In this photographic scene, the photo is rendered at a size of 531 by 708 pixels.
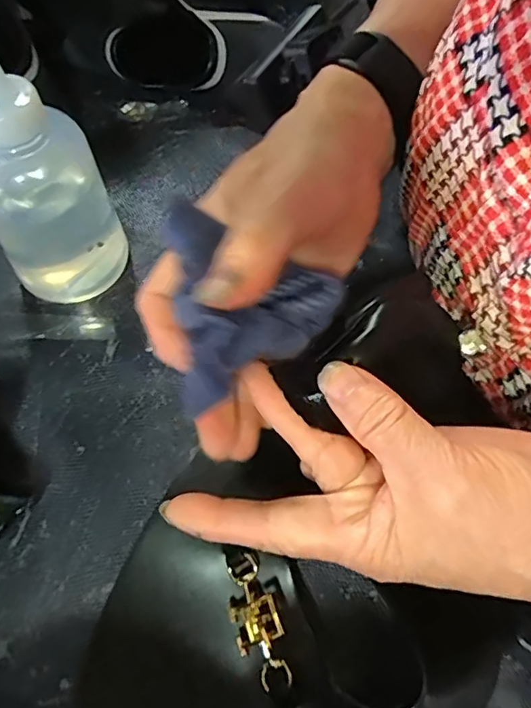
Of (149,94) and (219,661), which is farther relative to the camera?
(149,94)

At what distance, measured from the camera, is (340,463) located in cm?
19.7

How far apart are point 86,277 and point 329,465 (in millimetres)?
176

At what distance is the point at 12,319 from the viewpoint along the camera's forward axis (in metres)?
0.289

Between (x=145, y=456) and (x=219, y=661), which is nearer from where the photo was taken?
(x=219, y=661)

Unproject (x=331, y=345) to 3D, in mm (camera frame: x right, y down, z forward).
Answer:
(26, -4, 209)

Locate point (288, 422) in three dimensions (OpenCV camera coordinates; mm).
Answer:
(8, 25, 199)

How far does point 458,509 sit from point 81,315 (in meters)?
0.219

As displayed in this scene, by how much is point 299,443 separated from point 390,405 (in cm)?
3.7

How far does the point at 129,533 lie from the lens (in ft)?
0.819

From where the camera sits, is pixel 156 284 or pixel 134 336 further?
pixel 134 336

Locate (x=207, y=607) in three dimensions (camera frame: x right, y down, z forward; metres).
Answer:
(-0.026, 0.110, 0.237)

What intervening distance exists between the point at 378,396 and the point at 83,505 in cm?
15.5

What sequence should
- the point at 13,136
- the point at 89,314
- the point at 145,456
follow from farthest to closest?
the point at 89,314
the point at 145,456
the point at 13,136

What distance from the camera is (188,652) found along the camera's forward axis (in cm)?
22.8

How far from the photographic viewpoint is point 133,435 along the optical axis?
10.65 inches

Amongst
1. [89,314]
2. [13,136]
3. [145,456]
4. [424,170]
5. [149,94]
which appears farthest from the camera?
[149,94]

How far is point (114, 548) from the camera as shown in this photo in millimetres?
246

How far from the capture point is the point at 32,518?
0.249 metres

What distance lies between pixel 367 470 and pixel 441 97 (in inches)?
6.07

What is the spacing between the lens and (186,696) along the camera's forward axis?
21.9 cm

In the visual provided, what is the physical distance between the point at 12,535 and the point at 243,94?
24.2cm

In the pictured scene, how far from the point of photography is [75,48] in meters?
0.351
